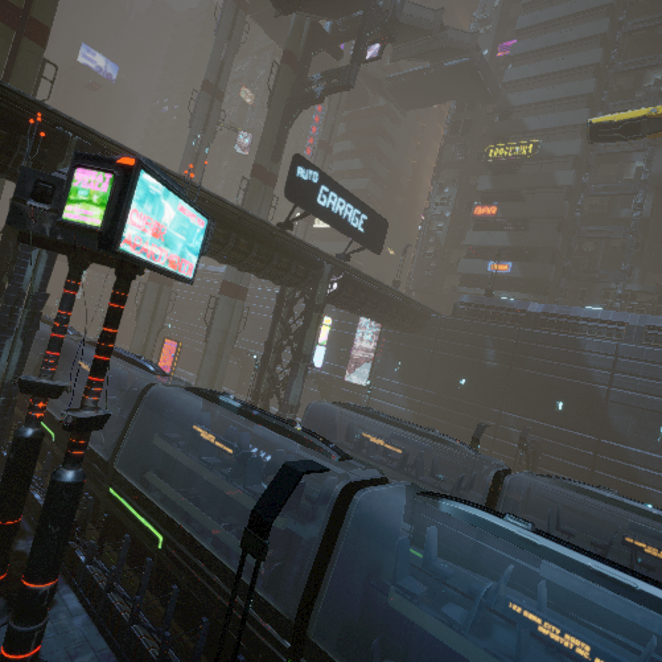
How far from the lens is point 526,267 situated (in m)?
39.6

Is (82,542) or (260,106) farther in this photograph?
(260,106)

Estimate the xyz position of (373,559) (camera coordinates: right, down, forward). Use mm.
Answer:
(890, 4788, 8873)

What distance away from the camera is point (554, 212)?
39.0m

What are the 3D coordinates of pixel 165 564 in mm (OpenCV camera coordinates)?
(-4133, 5858, 10670)

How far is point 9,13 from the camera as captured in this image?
65.0 feet

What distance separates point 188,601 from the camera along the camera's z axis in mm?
9968

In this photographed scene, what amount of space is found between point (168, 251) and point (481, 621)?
28.9 ft

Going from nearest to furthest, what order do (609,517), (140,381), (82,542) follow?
(82,542) → (140,381) → (609,517)

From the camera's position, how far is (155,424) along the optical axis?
45.0 ft

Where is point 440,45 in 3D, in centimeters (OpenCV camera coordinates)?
(946, -2458, 3618)

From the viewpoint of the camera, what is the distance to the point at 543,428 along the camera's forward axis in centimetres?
2755

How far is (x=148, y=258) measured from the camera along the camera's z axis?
7406 millimetres

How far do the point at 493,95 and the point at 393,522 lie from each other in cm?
4876

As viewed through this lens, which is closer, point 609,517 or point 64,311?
point 64,311

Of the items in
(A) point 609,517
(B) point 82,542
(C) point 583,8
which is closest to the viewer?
(B) point 82,542

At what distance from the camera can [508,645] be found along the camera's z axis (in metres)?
7.18

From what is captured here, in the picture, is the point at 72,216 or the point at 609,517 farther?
the point at 609,517

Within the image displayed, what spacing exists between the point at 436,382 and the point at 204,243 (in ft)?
88.4

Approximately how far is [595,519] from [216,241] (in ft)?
87.4

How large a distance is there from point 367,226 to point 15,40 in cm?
1892

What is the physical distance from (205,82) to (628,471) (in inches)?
1746

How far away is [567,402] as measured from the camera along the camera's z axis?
89.1ft
